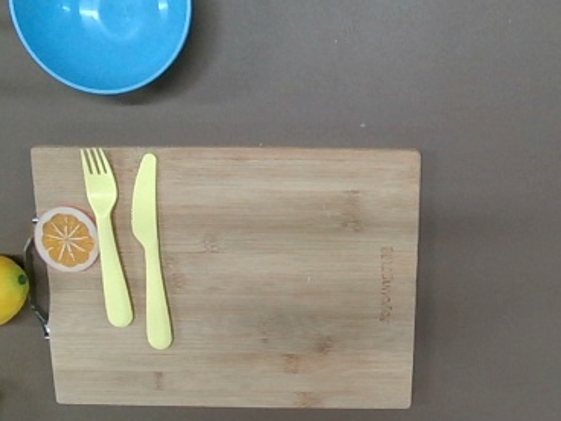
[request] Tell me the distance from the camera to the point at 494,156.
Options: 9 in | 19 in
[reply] 19 in
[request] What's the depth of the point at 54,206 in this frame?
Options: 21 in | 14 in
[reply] 21 in
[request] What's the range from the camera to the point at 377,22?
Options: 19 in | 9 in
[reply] 19 in
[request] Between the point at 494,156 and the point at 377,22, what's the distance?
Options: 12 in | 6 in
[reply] 6 in
